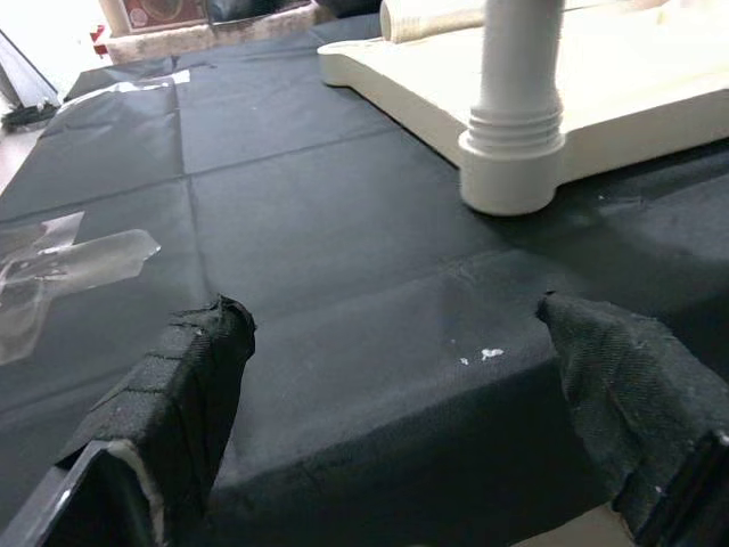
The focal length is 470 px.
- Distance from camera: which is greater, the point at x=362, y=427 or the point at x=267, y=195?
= point at x=267, y=195
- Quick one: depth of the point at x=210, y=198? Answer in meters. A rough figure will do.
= 0.32
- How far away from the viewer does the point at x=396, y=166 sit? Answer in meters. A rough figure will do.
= 0.32
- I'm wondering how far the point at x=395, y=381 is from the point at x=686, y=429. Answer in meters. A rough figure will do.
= 0.12
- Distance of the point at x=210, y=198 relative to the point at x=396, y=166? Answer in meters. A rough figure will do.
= 0.13
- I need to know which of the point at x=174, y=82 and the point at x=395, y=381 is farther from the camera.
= point at x=174, y=82
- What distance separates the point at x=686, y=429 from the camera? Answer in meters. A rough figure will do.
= 0.06
